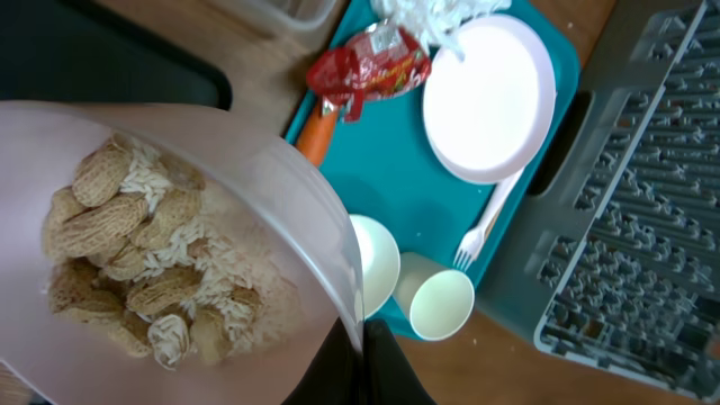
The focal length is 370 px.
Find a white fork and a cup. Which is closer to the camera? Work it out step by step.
White fork: pixel (474, 240), depth ~ 46.4 cm
Cup: pixel (433, 294), depth ~ 41.7 cm
Compare the depths: 41.7 < 46.4
Answer: cup
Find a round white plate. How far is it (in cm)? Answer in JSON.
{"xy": [488, 97], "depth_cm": 43.2}
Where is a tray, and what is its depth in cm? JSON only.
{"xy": [388, 178], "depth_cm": 41.1}
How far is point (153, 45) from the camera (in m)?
0.305
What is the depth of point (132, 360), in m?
0.125
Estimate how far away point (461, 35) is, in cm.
38.4
